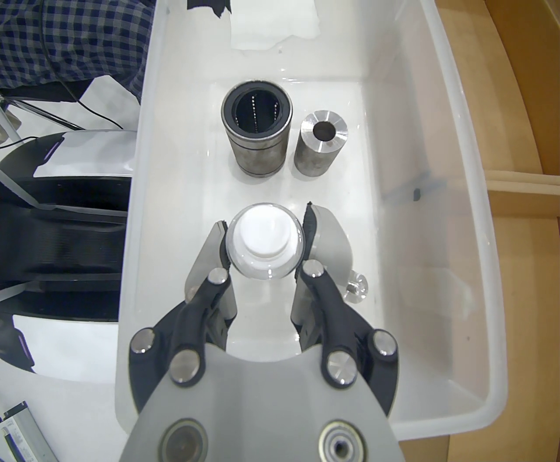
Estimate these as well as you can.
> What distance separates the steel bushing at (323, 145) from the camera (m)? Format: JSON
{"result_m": 0.164}
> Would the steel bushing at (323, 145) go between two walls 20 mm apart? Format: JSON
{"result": false}
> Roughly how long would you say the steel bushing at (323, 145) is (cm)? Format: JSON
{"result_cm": 5.9}
